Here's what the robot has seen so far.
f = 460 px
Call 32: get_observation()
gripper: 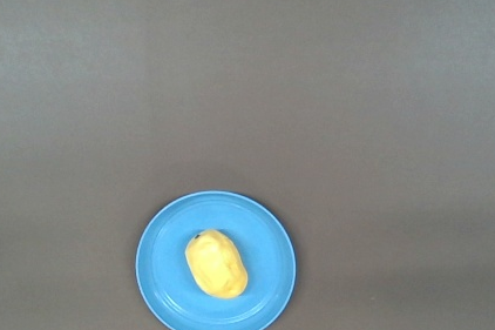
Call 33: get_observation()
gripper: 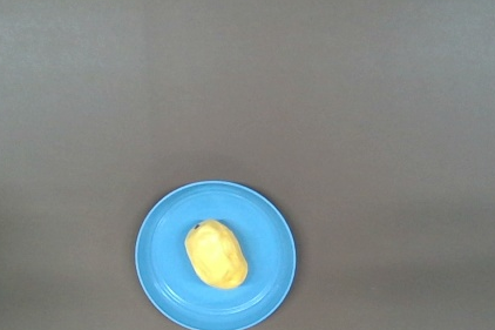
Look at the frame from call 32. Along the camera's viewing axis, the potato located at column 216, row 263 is 0.529 m out.
